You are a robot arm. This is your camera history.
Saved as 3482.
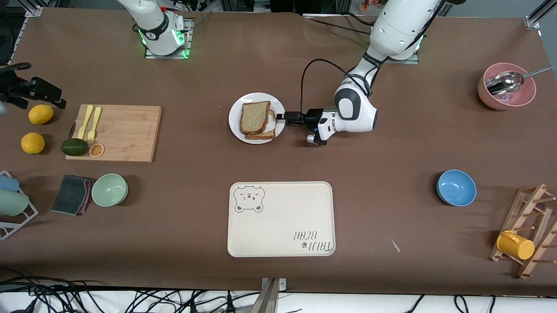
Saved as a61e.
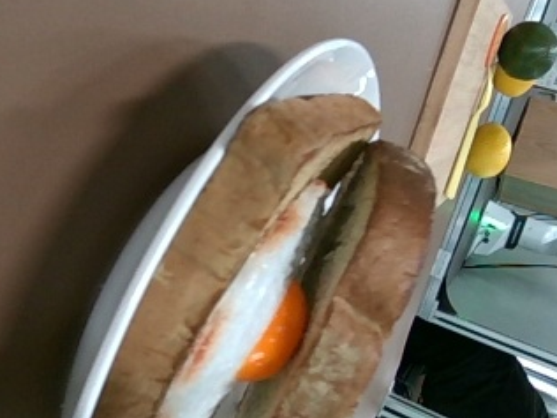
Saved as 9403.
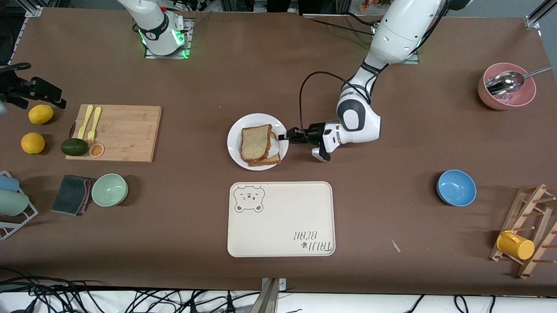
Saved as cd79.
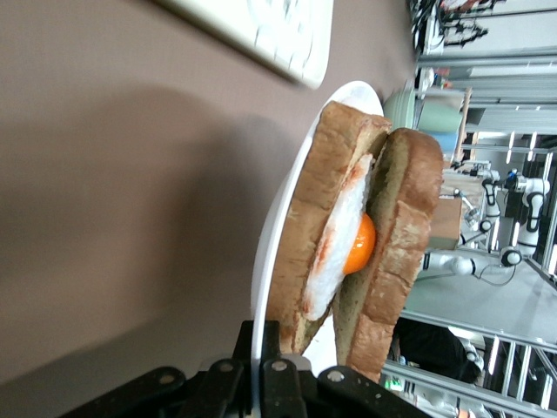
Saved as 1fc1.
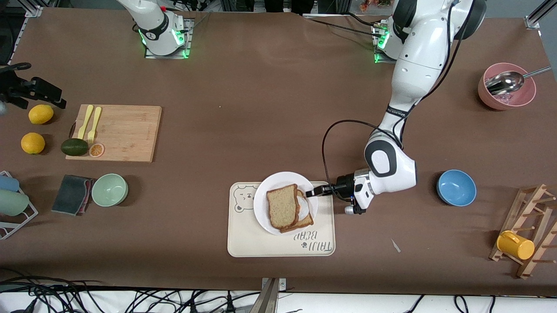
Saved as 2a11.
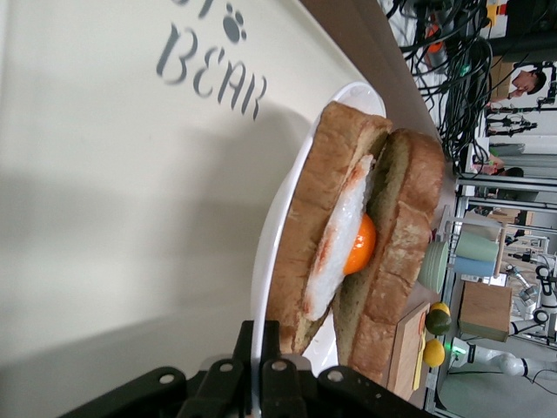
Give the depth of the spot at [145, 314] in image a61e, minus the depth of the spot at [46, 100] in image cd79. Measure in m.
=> 0.041m.
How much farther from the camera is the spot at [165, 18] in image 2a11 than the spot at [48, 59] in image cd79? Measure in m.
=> 0.040m.
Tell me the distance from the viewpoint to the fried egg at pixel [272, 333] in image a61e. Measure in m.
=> 0.184m.
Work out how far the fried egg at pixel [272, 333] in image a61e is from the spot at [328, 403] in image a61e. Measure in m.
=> 0.023m.
